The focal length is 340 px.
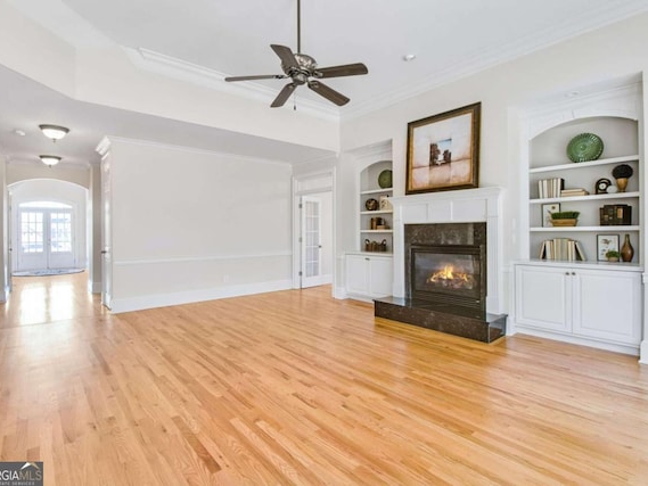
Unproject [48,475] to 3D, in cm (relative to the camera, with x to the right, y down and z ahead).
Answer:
(-145, 122, 185)

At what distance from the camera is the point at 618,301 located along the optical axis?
3.44m

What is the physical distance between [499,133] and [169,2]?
3970 mm

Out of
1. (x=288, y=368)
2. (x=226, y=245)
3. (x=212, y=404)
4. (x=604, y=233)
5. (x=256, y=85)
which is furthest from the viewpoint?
(x=226, y=245)

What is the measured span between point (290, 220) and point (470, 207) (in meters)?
4.43

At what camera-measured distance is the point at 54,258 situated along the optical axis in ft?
41.3

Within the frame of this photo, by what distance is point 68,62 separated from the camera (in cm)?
396

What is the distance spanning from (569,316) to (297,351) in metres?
3.08

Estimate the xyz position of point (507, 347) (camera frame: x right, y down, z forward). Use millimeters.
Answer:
(2041, 1165, 3736)

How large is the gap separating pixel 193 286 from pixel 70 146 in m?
3.29

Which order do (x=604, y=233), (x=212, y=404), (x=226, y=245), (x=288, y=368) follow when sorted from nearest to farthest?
(x=212, y=404) < (x=288, y=368) < (x=604, y=233) < (x=226, y=245)

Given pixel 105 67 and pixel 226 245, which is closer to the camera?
pixel 105 67

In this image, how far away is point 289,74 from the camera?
315 cm

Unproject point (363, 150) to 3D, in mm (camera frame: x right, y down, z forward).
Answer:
(757, -1734, 6408)

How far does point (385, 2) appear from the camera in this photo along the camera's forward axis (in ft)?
11.1

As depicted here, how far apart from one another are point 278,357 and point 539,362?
8.53 feet

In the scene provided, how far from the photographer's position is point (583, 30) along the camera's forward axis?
3.58 m

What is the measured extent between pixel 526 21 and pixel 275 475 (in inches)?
187

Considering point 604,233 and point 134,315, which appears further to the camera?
point 134,315

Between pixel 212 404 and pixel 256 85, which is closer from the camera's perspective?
pixel 212 404

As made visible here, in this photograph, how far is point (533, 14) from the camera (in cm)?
352

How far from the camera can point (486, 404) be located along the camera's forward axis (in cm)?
251

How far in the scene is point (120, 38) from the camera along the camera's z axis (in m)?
4.01
